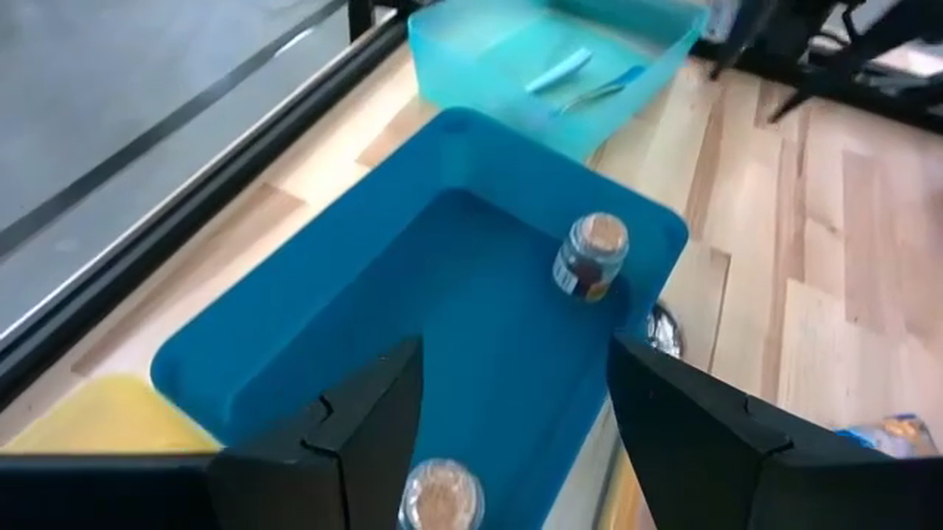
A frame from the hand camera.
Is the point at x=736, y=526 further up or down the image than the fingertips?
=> down
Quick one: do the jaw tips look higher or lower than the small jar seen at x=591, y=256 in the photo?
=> lower
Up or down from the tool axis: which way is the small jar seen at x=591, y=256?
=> down
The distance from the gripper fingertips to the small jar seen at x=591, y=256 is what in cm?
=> 20 cm
